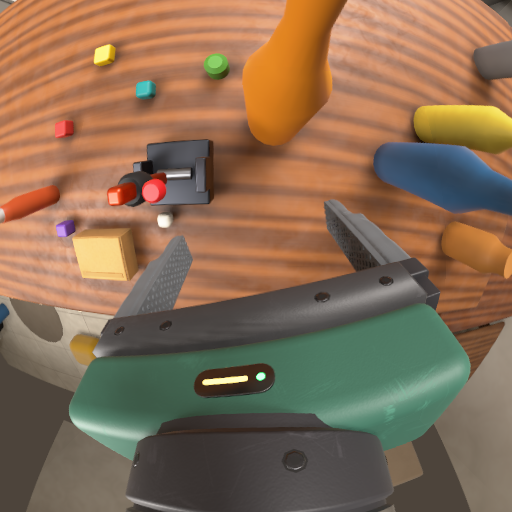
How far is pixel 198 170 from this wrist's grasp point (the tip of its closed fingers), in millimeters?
191

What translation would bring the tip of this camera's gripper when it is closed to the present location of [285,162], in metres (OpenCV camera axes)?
(0.054, -0.149, 0.226)

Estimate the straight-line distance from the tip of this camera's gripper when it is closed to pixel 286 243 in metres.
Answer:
0.30

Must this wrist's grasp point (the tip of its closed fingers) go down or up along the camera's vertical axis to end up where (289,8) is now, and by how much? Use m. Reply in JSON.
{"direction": "up", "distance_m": 0.112}

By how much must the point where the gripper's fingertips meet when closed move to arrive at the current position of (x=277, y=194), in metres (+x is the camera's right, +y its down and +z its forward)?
(0.040, -0.095, 0.250)

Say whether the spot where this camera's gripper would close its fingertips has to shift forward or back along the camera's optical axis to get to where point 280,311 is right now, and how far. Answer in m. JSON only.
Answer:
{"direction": "back", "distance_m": 0.117}

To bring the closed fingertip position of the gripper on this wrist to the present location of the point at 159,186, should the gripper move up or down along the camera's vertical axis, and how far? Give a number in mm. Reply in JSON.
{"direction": "up", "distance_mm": 43}

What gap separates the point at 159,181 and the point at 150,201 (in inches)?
0.79

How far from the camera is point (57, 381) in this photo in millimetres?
2280

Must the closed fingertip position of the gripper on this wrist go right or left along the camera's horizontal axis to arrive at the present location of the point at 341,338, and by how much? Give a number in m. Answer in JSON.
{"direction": "right", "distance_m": 0.021}

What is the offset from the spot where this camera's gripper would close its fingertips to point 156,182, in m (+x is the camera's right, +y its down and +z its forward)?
(-0.088, -0.047, 0.013)

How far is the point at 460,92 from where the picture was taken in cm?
32.1

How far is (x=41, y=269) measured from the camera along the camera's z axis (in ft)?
1.62

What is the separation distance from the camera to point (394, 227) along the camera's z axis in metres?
0.46

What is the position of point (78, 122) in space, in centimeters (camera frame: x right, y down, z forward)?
(-36.9, -27.8, 35.3)

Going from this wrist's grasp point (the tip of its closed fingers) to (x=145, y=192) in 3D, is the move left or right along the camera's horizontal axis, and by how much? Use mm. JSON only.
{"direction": "left", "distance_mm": 99}

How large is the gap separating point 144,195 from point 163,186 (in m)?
0.02

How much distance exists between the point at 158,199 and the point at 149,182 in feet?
0.06

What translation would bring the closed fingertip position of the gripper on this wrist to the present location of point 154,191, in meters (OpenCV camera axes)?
(-0.090, -0.039, 0.013)

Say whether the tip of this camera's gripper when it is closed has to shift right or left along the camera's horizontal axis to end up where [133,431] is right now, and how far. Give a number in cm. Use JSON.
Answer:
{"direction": "left", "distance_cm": 2.8}
